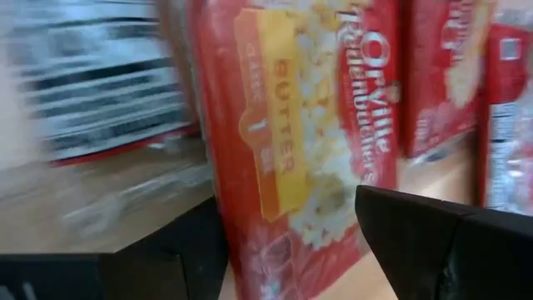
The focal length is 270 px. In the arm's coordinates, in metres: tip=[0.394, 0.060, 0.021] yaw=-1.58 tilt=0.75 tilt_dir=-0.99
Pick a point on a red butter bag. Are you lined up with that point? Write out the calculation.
Red butter bag: pixel (308, 132)
Spot straight below the gripper: (293, 199)
Error right in the image ≈ -0.003 m
Error up in the image ≈ 0.026 m
Image right, in the arm's axes = (cos(yaw), sin(yaw)) = (cos(-1.58), sin(-1.58)) = (-0.009, -1.000)
Image up, in the arm's axes = (-sin(yaw), cos(yaw)) = (1.000, -0.009)
Move = error right × image right + error up × image up = -0.003 × (-0.009, -1.000) + 0.026 × (1.000, -0.009) = (0.026, 0.003) m
Target = tip + move = (0.394, 0.060) + (0.026, 0.003) = (0.420, 0.063) m
Length of the move = √(0.026² + 0.003²) = 0.026 m
Lined up (within 0.02 m)? 0.026 ≥ 0.02, so no
